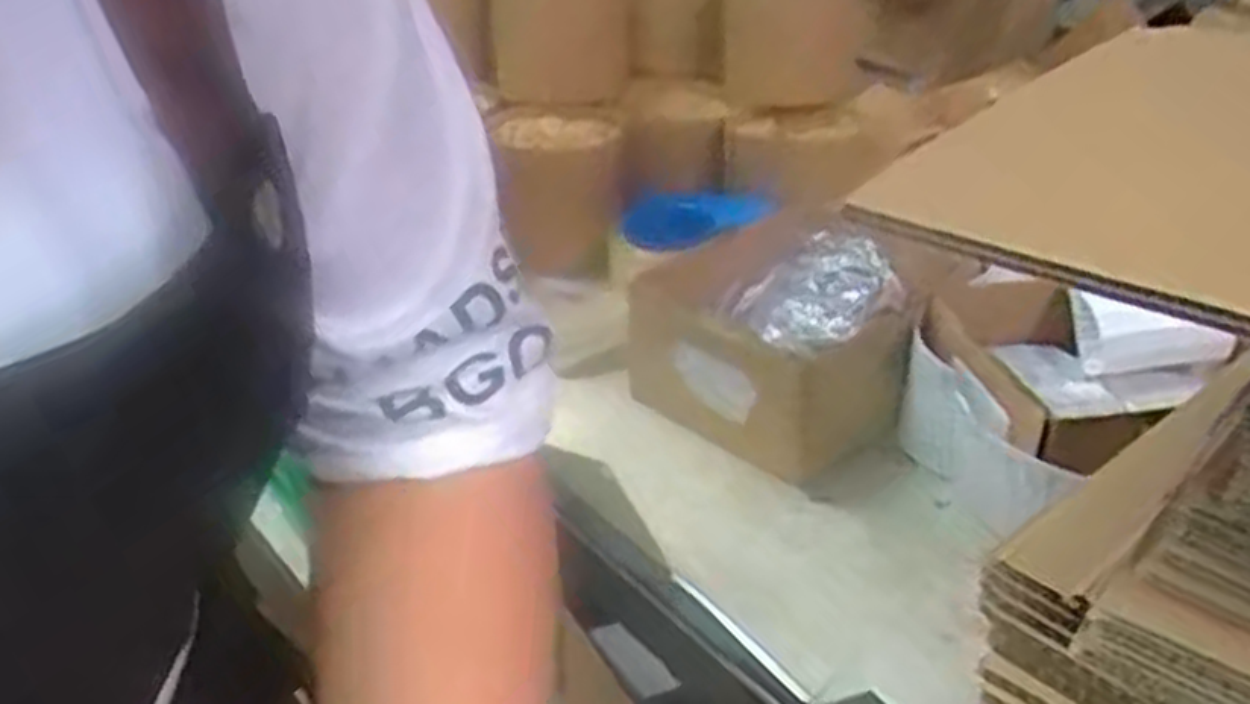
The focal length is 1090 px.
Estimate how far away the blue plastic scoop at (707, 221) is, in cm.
92.9
